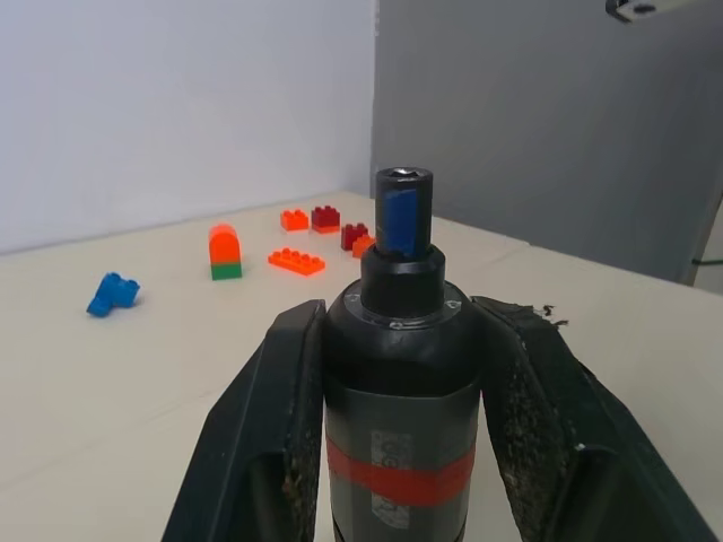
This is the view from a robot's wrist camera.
Q: What's the camera depth reading for pixel (316, 285)? Reply in plain English.
A: Pixel (316, 285) has a depth from the camera of 18 inches.
Q: Does the camera see pixel (417, 418) from a shorter distance than pixel (216, 216)?
A: Yes
Q: Pixel (356, 512): less than 7.3 inches from camera?
A: Yes
Q: Depth of pixel (449, 386) from the viewer? Reply in plain English.
A: The depth at pixel (449, 386) is 3 inches.
Q: In this photo, does pixel (452, 407) lie less than 1 inch from the point the shot was taken from?
A: No
Q: Estimate how far pixel (417, 418) lies from pixel (356, 512) in the physical scene. Reply in plain English.
A: The distance separating pixel (356, 512) and pixel (417, 418) is roughly 1 inch.
Q: Need depth of pixel (449, 317) from the camera. Reply in plain English.
A: Along the camera's viewing axis, pixel (449, 317) is 3 inches out.
